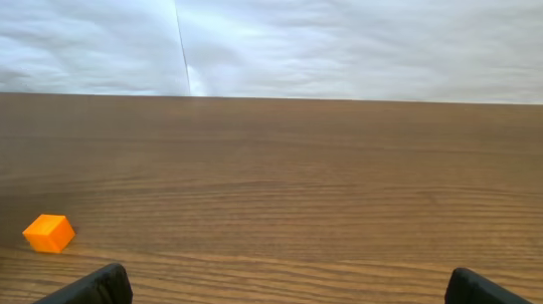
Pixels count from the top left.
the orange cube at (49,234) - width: 1.6 inches
